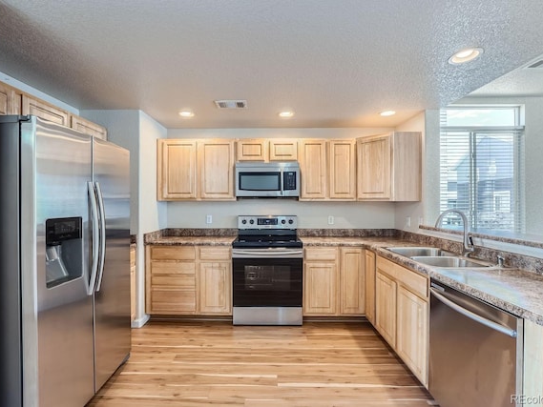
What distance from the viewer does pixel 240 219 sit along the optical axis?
12.7 feet

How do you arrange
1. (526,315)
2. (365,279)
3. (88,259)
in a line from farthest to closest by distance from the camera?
(365,279), (88,259), (526,315)

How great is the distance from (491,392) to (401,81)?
217 cm

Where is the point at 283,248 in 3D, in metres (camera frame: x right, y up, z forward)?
(0.14, -0.50, 3.30)

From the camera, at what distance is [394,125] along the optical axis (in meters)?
3.91

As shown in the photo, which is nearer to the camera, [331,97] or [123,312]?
[123,312]

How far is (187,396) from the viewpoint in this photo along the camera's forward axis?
2.08 meters

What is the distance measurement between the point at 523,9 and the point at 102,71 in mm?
2655

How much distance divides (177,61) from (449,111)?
3432mm

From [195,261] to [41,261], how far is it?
6.37 feet

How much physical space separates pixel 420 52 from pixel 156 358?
3.16 metres

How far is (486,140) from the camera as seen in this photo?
12.5ft

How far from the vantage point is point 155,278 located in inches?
131

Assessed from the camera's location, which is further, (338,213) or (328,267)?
(338,213)

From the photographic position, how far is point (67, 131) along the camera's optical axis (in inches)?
64.4

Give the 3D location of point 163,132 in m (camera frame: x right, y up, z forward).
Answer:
(-1.42, 0.94, 3.85)

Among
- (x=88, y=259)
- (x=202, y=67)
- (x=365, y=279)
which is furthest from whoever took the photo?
(x=365, y=279)

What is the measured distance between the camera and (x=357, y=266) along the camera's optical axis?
336cm

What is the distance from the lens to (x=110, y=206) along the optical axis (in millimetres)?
2102

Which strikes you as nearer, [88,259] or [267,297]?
[88,259]

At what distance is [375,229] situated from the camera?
3978 mm

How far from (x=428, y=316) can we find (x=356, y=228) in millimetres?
2003

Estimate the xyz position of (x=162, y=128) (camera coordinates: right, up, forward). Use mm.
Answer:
(-1420, 982, 3812)
